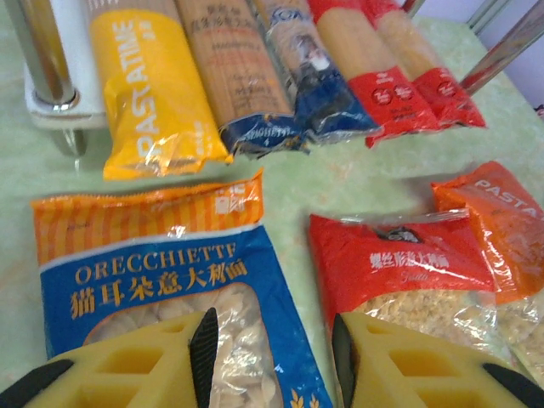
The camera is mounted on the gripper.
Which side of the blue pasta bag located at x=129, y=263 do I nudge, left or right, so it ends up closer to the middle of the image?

Left.

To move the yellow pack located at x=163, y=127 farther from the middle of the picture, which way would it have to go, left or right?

Left.

